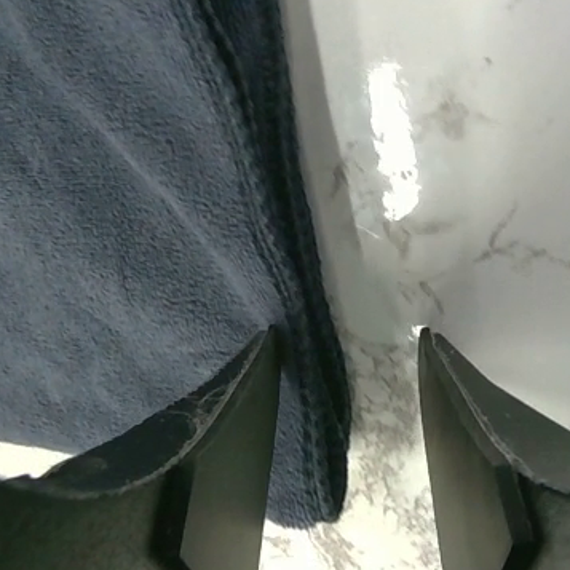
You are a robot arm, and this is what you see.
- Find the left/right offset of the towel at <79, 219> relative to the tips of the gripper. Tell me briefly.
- Should be 7.2 centimetres to the left.
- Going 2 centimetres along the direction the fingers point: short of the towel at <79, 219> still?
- yes
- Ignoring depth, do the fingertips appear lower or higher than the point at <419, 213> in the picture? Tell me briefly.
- The fingertips are lower in the picture.
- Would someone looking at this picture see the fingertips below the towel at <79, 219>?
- Yes.
